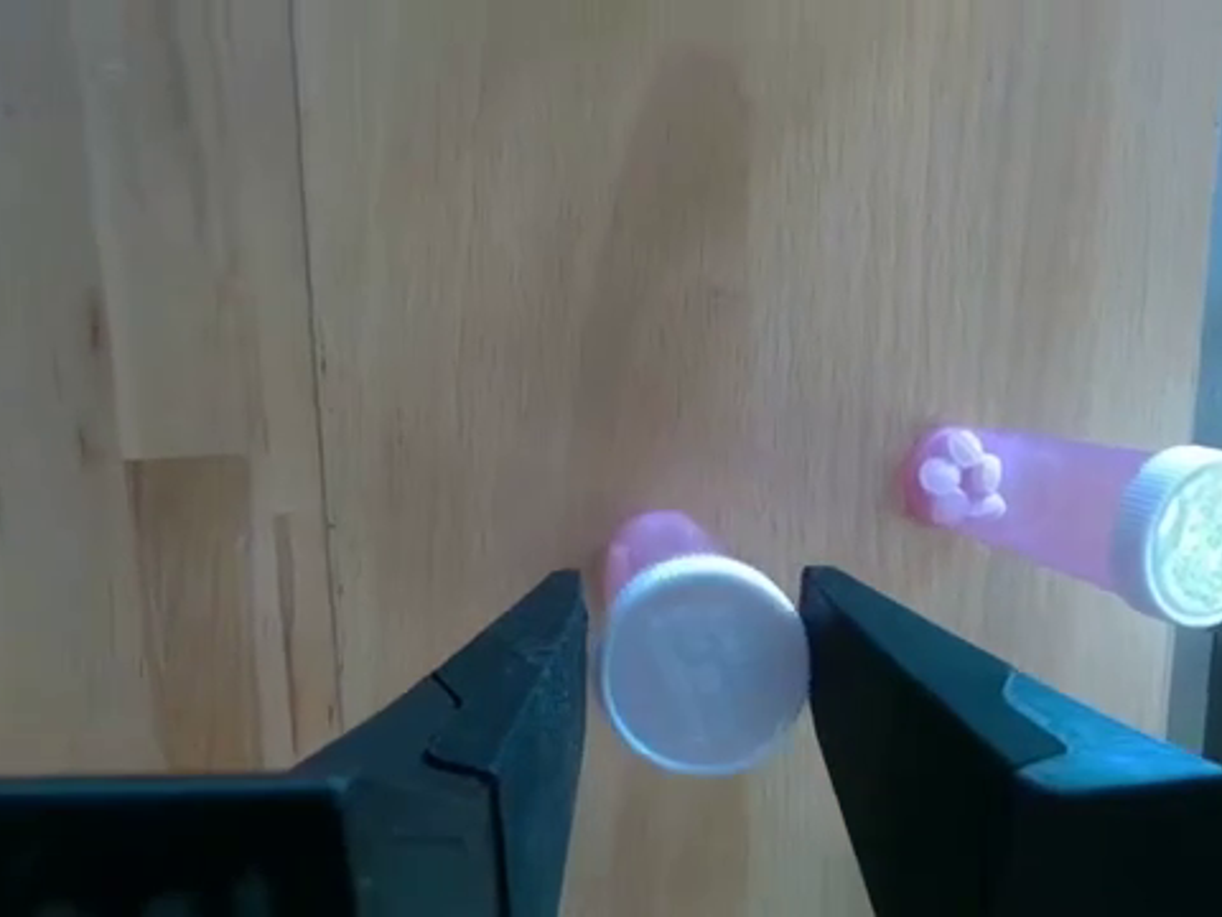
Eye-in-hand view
(1) If the white cap seen at (703, 645) and the pink bottle seen at (1157, 523) swapped places, which one would move rightward in the picture, the white cap seen at (703, 645) or the pink bottle seen at (1157, 523)?
Solution: the white cap
(2) Which way would a fan aimed from the pink bottle seen at (1157, 523) at the white cap seen at (703, 645) push the air, right or left as seen by the camera?
Solution: left
